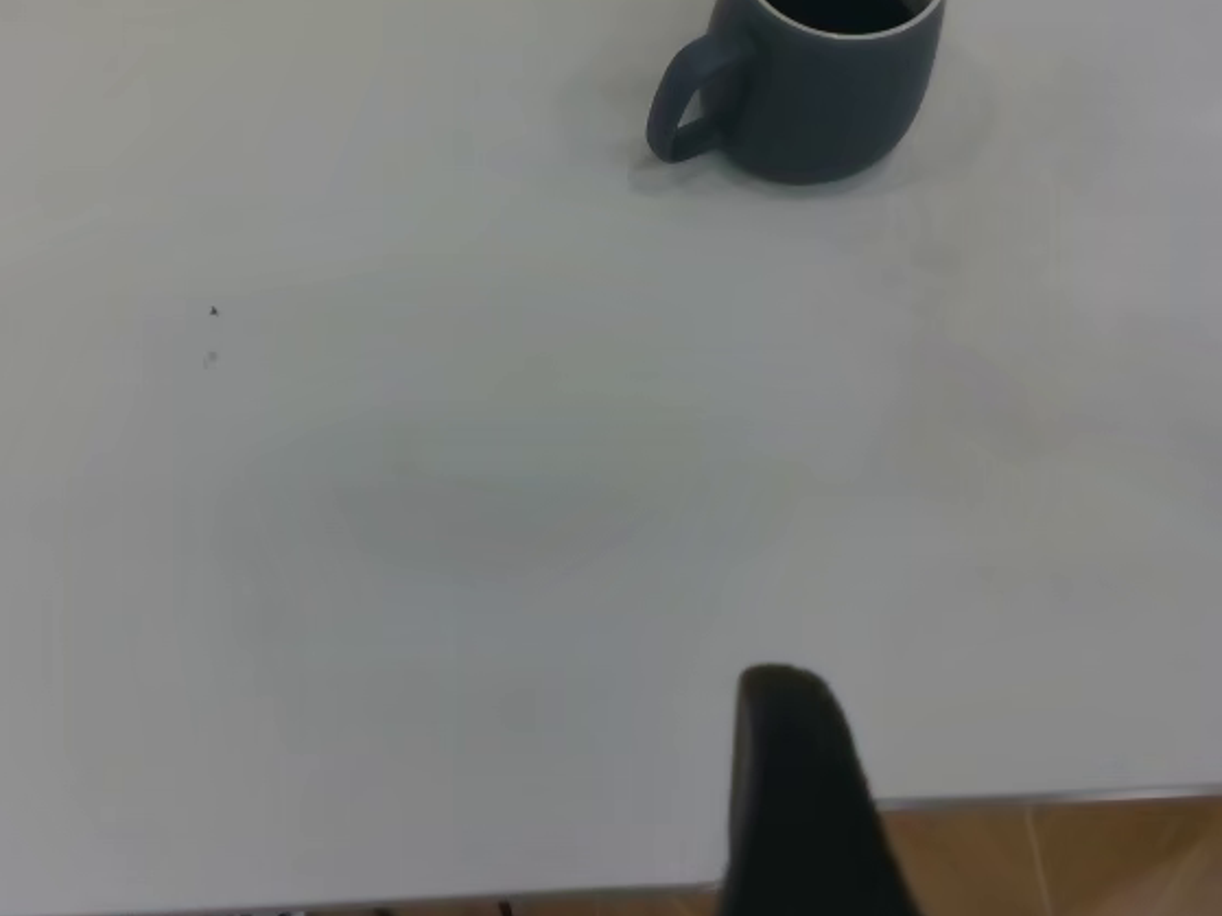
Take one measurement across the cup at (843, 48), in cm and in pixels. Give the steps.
Real span: about 8.8 cm
Endpoints: (709, 22), (932, 66)
Span in the image = sqrt((932 - 709)^2 + (66 - 22)^2) = 227 px
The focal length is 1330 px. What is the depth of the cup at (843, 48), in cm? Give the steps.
Depth = focal length * real span / span in the image = 1330 * 8.8 / 227 = 51.6 cm
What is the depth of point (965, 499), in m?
0.510
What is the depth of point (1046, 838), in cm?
141.6
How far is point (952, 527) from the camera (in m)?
0.505
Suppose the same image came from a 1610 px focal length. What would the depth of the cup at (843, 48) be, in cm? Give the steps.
Depth = focal length * real span / span in the image = 1610 * 8.8 / 227 = 62.4 cm
